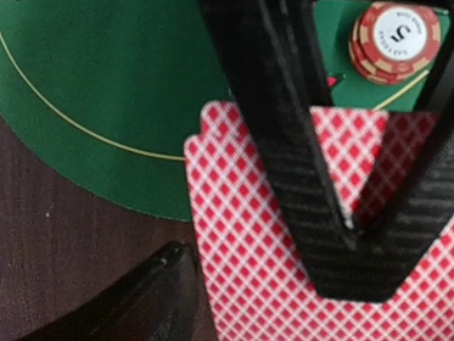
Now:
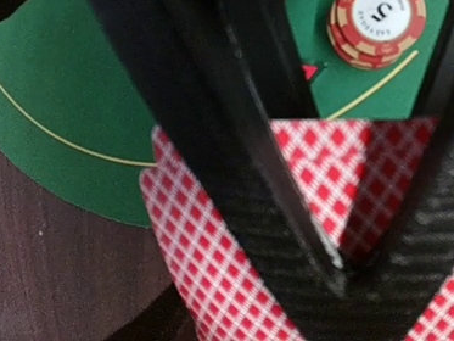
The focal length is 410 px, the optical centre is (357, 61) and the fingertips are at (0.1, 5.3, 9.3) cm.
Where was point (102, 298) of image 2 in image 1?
[106, 283]
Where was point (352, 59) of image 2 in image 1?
[369, 74]
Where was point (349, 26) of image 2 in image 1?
[370, 44]
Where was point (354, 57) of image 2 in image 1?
[372, 73]
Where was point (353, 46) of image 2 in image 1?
[372, 63]
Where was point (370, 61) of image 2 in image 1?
[386, 77]
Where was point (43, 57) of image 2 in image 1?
[63, 38]
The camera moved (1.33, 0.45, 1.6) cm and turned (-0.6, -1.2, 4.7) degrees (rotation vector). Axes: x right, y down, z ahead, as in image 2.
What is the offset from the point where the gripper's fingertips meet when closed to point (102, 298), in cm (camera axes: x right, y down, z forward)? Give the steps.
Match in image 1: (106, 283)
Lens distortion: too large to triangulate
Depth by eye ≈ 19.5 cm
Right of the camera ≈ -16.1 cm
Down from the camera ≈ 15.0 cm
From the fingertips = (right, down, depth) - fingertips = (-16.1, 15.0, 19.5) - (0.1, 5.3, 9.3) = (-16.2, 9.7, 10.2) cm
Is that point where the fingertips would close? no
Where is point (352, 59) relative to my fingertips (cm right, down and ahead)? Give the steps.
Match in image 1: (369, 74)
Lens distortion: small
With the camera's turn undone = (369, 74) rotated by (0.6, 1.2, -4.7) degrees = (378, 68)
Parallax in x = 378 - 352 = 26 px
Pixels from centre = 378 - 357 = 21 px
Depth = (focal length × move right - pixels from centre × move ahead) / parallax = (410 × 1.33 - 21 × 1.6) / 26 = (545.3 - 33.6) / 26 = 511.7 / 26 = 19.7 cm
Right of the camera = (x - centre x) × depth / focal length = (352 - 357) × 19.7 / 410 = -0.2 cm
Down from the camera = (y - centre y) × depth / focal length = (59 - 61) × 19.7 / 410 = -0.1 cm
From the fingertips = (right, down, depth) - fingertips = (-0.2, -0.1, 19.7) - (0.1, 5.3, 9.3) = (-0.3, -5.4, 10.4) cm
Is that point where the fingertips would close? no
